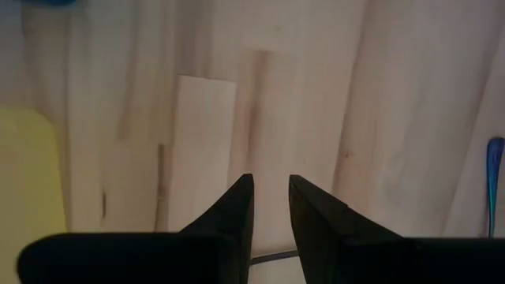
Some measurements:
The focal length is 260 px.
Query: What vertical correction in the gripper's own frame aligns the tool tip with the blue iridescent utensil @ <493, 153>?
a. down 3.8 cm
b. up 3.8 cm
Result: a
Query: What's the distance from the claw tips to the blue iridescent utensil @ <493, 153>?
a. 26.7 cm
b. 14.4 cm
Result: a
